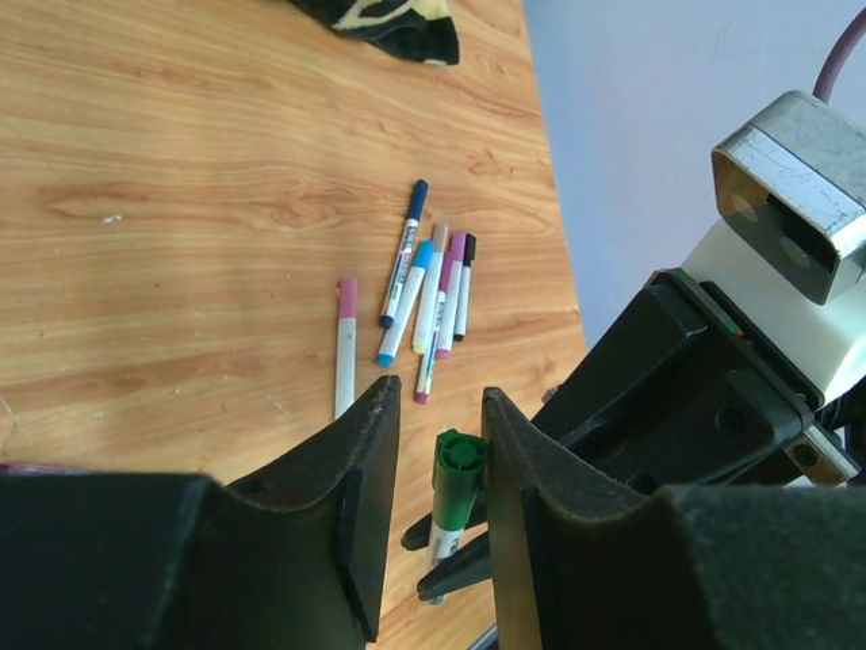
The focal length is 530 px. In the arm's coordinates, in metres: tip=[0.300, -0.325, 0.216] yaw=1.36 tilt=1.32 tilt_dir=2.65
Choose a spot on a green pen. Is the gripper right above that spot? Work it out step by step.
Green pen: at (462, 454)
Where the gripper would land: (155, 437)
Gap right in the picture ≈ -0.010 m, after correcting for the viewing angle (in raw pixels, the point is right of the landing spot)
Gap up in the picture ≈ -0.019 m
Picture right, in the arm's axes = (cos(yaw), sin(yaw)) = (cos(1.36), sin(1.36)) = (0.209, 0.978)
Picture up, in the arm's axes = (-sin(yaw), cos(yaw)) = (-0.978, 0.209)
Move = gap right × picture right + gap up × picture up = -0.010 × (0.209, 0.978) + (-0.019) × (-0.978, 0.209) = (0.016, -0.014) m
New position = tip + move = (0.300, -0.325) + (0.016, -0.014) = (0.316, -0.339) m
Distance to move = √(0.016² + (-0.014)²) = 0.021 m
Lined up (within 0.02 m)? 0.021 ≥ 0.02, so no
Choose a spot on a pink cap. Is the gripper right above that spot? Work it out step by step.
Pink cap: at (349, 283)
Where the gripper would land: (155, 437)
Gap right in the picture ≈ 0.108 m
Gap up in the picture ≈ 0.121 m
Picture right, in the arm's axes = (cos(yaw), sin(yaw)) = (cos(1.36), sin(1.36)) = (0.209, 0.978)
Picture up, in the arm's axes = (-sin(yaw), cos(yaw)) = (-0.978, 0.209)
Move = gap right × picture right + gap up × picture up = 0.108 × (0.209, 0.978) + 0.121 × (-0.978, 0.209) = (-0.096, 0.131) m
New position = tip + move = (0.300, -0.325) + (-0.096, 0.131) = (0.204, -0.194) m
Distance to move = √((-0.096)² + 0.131²) = 0.162 m
Lined up (within 0.02 m)? 0.162 ≥ 0.02, so no
